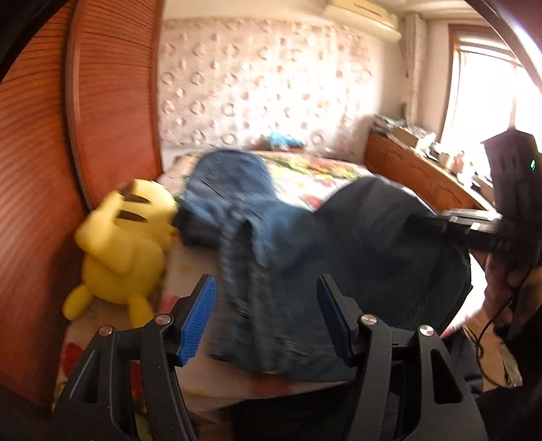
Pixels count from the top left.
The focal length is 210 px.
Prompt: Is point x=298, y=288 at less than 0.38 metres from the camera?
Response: yes

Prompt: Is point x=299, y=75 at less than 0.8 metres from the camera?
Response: no

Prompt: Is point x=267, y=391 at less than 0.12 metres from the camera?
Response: no

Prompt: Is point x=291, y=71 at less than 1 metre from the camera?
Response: no

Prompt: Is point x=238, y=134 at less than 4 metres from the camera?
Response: yes

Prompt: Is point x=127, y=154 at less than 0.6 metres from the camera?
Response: no

